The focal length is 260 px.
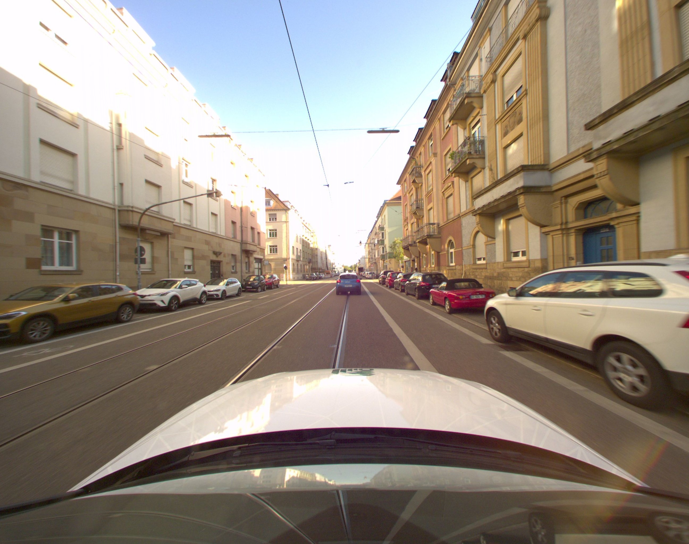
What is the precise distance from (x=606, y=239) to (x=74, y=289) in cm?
1670

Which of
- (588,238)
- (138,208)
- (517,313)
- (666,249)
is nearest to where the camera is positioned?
(517,313)

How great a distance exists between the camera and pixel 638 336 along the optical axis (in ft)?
9.39

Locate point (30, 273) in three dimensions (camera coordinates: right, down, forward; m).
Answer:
(-12.47, 0.14, 10.08)

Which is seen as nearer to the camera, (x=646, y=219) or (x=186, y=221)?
(x=646, y=219)

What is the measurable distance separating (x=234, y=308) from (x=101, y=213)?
862 cm

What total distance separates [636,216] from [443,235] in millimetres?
14240

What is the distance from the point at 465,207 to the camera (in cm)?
1659

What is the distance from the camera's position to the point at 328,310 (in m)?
10.2

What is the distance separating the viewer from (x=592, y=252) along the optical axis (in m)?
8.52

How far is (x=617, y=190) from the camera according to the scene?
21.1 feet

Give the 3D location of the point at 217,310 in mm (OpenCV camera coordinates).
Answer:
(-5942, 1791, 11653)

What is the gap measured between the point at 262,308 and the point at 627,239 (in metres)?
12.4

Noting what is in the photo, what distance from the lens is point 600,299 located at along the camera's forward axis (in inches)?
134

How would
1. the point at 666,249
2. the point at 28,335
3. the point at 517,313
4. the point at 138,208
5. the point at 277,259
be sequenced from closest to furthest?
the point at 517,313
the point at 666,249
the point at 28,335
the point at 138,208
the point at 277,259

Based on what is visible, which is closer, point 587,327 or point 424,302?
point 587,327

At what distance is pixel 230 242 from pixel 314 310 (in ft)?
66.7

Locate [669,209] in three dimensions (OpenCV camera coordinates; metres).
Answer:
(7.22, -1.35, 5.82)

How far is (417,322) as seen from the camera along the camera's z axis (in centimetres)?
787

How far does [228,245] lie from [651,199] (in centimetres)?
2807

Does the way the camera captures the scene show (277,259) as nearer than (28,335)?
No

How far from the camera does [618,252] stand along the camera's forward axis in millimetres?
7339

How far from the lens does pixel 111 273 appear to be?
44.2 feet
